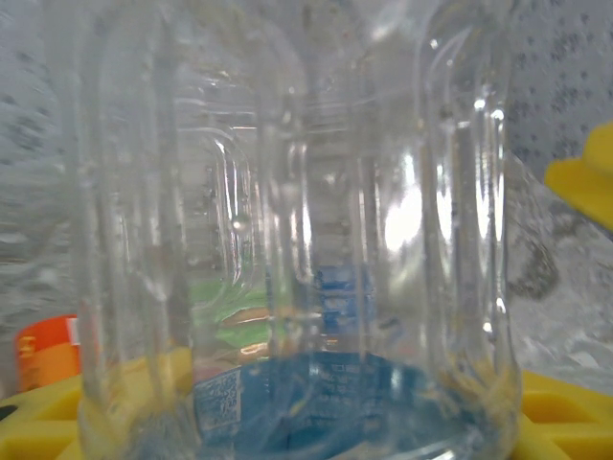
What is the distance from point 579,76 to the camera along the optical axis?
0.618m

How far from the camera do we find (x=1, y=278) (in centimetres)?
37.1

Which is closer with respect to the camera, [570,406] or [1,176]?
[570,406]

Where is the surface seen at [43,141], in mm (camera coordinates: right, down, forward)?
(-337, -112, 467)

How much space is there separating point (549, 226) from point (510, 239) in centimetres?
8.6

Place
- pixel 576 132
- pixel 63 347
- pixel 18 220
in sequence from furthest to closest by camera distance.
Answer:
pixel 576 132 → pixel 18 220 → pixel 63 347

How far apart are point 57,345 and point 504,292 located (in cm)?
48.7

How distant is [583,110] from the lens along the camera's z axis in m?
0.628

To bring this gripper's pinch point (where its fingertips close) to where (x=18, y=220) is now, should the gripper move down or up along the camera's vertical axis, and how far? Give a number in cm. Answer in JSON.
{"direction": "up", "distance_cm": 4.6}

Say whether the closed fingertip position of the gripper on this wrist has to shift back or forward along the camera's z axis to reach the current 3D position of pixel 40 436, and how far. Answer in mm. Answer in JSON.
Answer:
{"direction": "back", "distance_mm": 34}

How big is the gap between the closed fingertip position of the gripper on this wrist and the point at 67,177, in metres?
0.485

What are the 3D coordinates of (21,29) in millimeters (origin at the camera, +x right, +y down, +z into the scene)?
(-292, -203, 375)

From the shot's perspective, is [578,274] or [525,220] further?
[525,220]

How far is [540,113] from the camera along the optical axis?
2.261ft

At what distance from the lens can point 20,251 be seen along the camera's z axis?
39.3 centimetres

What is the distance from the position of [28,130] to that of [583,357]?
72.1 cm

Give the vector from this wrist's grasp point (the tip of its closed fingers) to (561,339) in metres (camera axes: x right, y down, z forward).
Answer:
(0.304, 0.098, 0.359)

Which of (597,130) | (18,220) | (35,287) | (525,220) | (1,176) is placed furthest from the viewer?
(525,220)

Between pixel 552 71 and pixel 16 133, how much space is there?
2.687 feet

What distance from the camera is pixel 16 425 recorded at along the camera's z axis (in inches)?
2.45

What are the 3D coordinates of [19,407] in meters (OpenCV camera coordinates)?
(-0.053, 0.032, 0.067)

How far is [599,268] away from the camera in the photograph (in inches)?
21.29

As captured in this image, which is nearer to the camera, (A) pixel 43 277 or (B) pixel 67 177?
(A) pixel 43 277

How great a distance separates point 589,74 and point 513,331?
459 mm

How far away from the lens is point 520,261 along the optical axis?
52.1 centimetres

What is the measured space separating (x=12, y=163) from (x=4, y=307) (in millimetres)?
209

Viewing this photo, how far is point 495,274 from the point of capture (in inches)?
19.54
